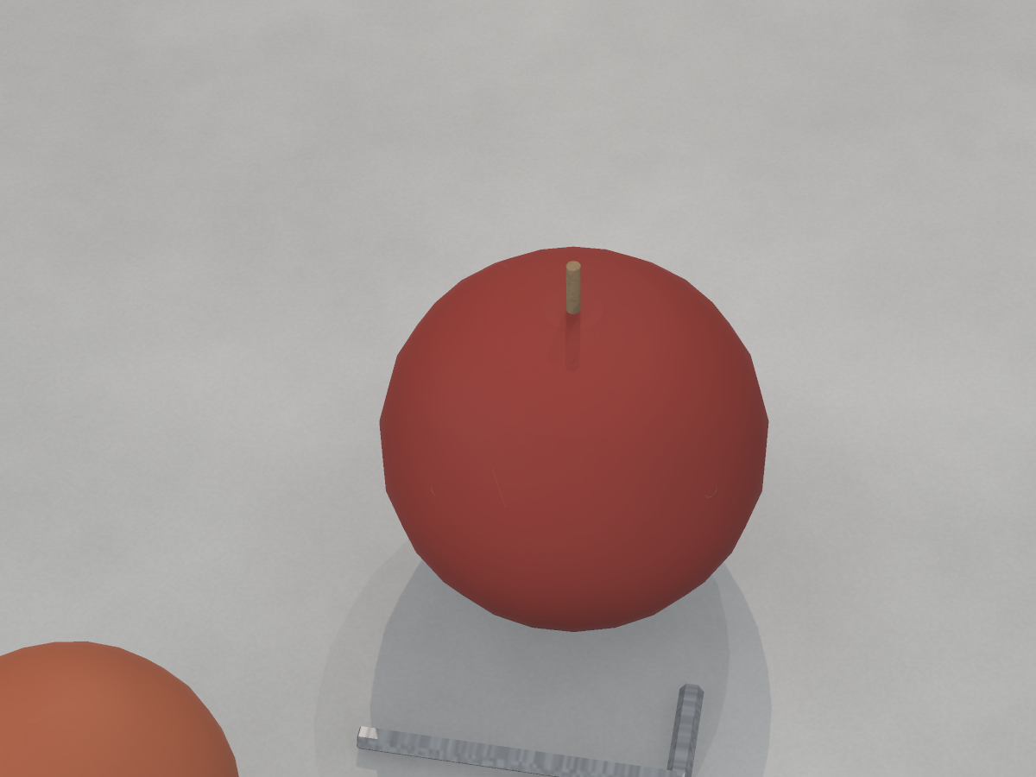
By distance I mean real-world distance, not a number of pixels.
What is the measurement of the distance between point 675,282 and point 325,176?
0.14 m

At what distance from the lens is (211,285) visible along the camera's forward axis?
46.9cm

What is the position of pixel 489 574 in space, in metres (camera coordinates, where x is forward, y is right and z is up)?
(0.369, -0.005, -0.032)

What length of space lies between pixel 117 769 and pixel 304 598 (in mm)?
93

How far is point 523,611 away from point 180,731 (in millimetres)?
71

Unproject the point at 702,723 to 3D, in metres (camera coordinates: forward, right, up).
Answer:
(0.386, 0.034, -0.061)

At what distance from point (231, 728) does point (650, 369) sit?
10.3 cm

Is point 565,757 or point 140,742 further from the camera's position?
point 565,757

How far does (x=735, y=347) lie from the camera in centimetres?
37.7

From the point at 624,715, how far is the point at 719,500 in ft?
0.16

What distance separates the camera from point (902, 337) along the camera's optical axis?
45.4 cm

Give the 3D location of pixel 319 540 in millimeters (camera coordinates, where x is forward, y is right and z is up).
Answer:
(417, -39, -30)

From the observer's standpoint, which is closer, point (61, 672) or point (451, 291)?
point (61, 672)

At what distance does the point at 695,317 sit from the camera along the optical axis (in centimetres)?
37.3

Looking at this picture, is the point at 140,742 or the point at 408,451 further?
the point at 408,451

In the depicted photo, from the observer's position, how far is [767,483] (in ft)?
1.40

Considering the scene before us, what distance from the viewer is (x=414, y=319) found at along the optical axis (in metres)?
0.46

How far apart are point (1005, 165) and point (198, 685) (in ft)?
0.74

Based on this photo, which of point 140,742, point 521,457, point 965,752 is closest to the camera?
point 140,742

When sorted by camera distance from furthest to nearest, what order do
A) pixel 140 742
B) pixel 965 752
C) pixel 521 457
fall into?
1. pixel 965 752
2. pixel 521 457
3. pixel 140 742

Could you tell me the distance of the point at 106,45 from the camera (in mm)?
531

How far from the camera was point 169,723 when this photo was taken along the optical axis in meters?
0.33

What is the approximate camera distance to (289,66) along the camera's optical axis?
0.52 m
